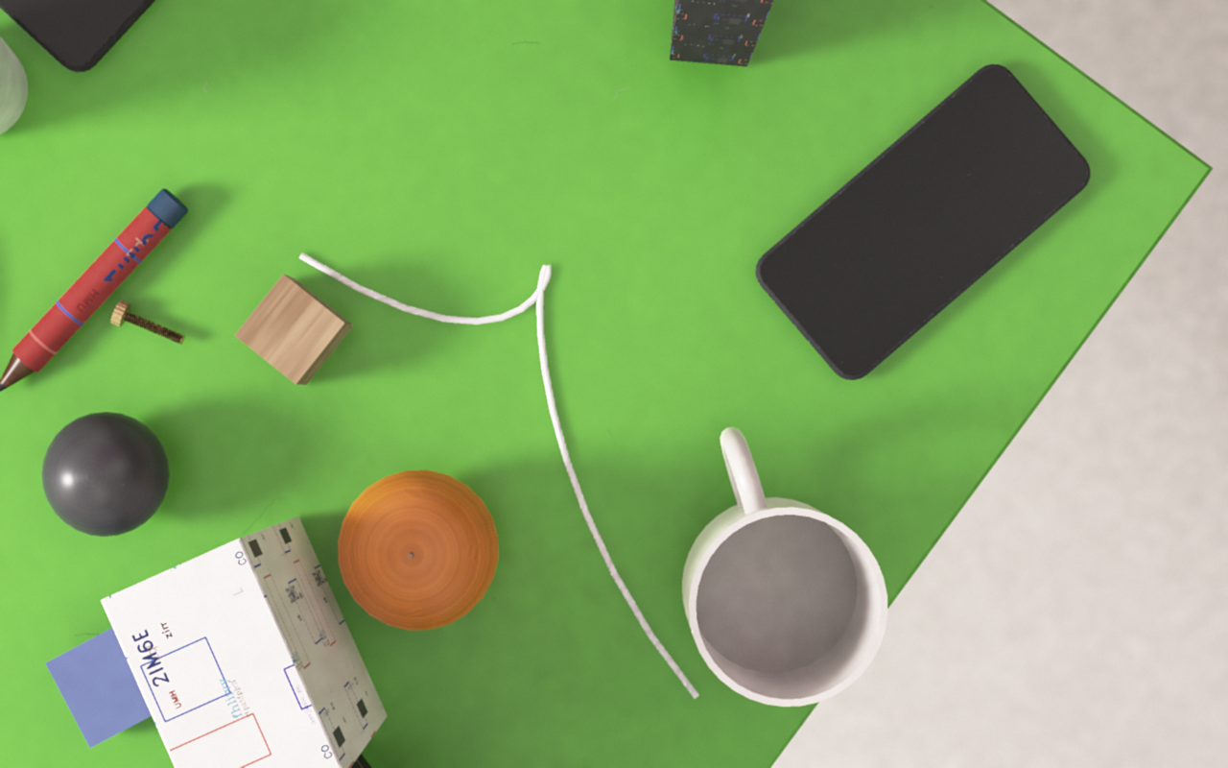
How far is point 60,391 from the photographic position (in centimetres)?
105.2

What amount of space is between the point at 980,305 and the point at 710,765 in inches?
9.81

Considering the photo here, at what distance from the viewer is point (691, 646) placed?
1.051 m

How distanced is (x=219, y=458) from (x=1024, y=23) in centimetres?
97.7

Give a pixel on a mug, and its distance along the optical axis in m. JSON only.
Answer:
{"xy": [781, 594], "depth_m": 1.047}

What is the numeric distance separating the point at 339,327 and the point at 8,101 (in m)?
0.179

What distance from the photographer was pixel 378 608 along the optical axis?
0.996 m

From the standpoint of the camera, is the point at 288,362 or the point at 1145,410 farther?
the point at 1145,410

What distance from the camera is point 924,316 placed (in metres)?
1.043

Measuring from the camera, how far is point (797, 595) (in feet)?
3.434

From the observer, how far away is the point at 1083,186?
1.045 m

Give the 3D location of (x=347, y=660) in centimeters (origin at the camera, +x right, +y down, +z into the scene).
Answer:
(-11.9, 12.4, 100.8)

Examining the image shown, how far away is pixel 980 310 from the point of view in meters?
1.052

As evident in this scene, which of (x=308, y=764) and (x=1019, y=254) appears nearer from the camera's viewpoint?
(x=308, y=764)

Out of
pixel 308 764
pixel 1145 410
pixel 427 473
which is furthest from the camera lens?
pixel 1145 410

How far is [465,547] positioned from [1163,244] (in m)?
0.984

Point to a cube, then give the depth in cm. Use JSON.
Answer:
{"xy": [294, 330], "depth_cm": 101.6}

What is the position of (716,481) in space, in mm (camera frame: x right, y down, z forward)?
(48, 46, 1051)

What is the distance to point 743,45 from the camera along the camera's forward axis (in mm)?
991
